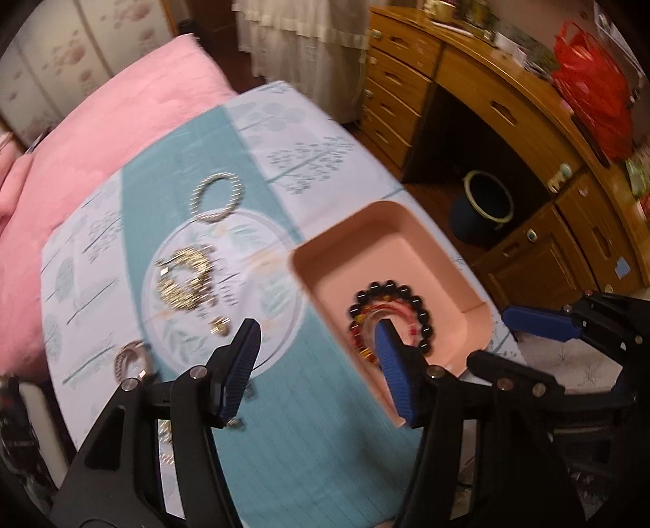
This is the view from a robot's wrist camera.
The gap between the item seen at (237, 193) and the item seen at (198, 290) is 1.5 in.
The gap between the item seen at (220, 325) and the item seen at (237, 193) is 4.7 in.
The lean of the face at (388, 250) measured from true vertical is 88°.
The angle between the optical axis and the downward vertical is 20°.
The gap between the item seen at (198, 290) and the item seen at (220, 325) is 0.8 in.
